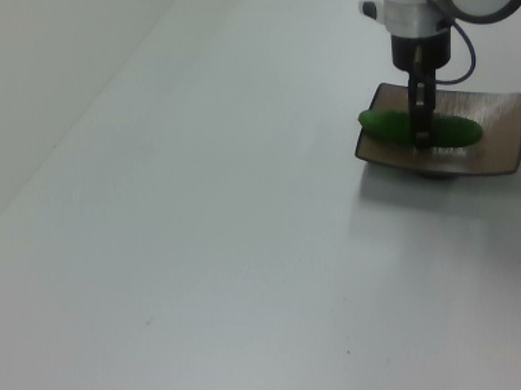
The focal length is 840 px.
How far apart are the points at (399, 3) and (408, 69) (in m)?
0.10
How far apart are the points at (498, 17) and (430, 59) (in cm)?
15.5
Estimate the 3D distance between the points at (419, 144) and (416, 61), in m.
0.13
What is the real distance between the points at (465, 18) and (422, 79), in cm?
15.8
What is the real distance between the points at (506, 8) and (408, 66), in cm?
19.1
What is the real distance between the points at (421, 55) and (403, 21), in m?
0.06
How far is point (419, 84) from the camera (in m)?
1.11
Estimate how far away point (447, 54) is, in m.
1.10
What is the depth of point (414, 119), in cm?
111.8
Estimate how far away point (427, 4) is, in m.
1.04
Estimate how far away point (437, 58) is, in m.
1.09
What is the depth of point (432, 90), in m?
1.13
